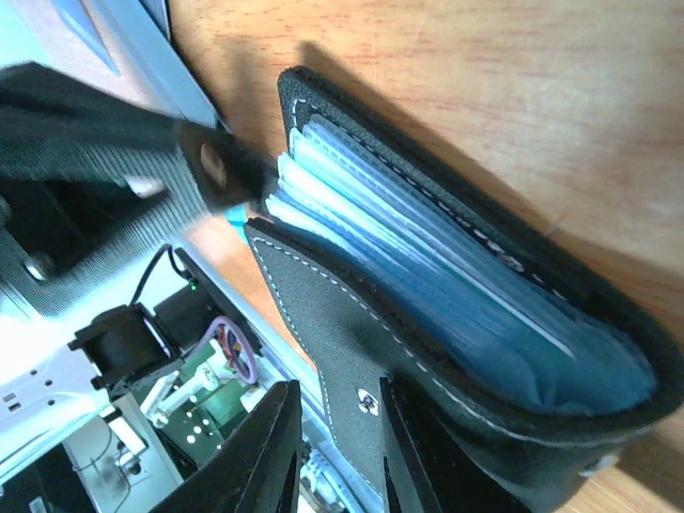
pixel (570, 181) range from camera - 45 mm
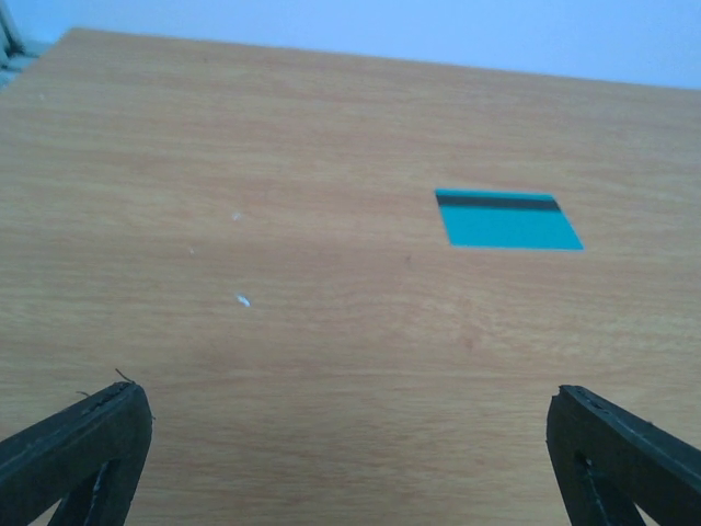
pixel (217, 300) range from camera - 210 mm
